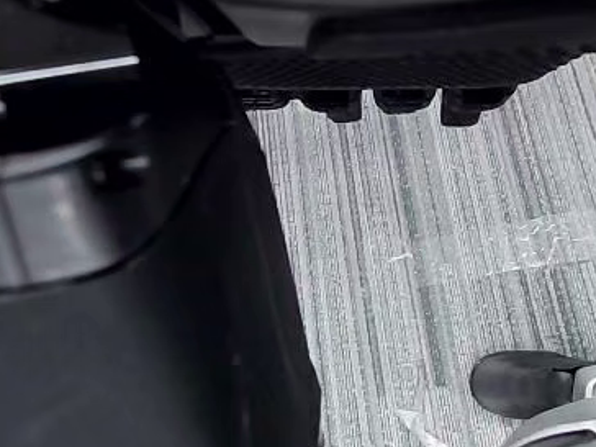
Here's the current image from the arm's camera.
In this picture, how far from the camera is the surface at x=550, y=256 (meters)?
0.535 m
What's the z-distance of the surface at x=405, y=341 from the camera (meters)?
0.565 m
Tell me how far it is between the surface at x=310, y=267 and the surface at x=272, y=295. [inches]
21.8 in
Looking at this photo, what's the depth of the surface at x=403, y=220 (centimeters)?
58.8 cm
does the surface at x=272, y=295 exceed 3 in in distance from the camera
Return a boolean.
False
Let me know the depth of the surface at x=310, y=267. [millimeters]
611 mm
